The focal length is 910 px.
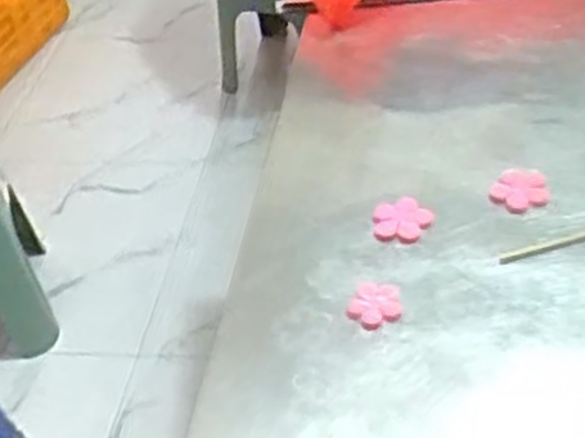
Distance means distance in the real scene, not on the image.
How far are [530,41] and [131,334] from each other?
108.7 centimetres

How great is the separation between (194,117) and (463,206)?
161.5 cm

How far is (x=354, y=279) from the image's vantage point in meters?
0.50

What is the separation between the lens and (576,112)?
23.42 inches

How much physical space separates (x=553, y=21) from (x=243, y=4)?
1447 millimetres

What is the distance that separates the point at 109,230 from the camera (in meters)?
1.85

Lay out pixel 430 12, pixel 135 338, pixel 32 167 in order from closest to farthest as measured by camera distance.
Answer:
1. pixel 430 12
2. pixel 135 338
3. pixel 32 167

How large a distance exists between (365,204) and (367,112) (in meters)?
0.10

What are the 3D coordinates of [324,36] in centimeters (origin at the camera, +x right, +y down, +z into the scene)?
(2.6, -14.6, 71.5)

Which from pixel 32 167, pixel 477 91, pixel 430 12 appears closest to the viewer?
pixel 477 91

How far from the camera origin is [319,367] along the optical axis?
462mm

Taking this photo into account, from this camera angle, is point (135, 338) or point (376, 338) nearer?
point (376, 338)

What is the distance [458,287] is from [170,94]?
186.0 cm

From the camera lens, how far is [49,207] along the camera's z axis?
1894 mm

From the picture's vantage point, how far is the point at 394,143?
23.58 inches

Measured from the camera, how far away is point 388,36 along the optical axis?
0.72 metres

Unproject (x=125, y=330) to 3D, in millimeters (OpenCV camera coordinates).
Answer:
(-290, 194, 1634)

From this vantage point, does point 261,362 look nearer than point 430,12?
Yes

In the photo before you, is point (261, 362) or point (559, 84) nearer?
point (261, 362)

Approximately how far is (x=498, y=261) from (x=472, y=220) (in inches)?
1.53

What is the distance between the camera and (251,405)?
1.454ft

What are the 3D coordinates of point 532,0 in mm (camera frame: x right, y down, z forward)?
(198, -180, 723)

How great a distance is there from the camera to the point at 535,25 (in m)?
0.71
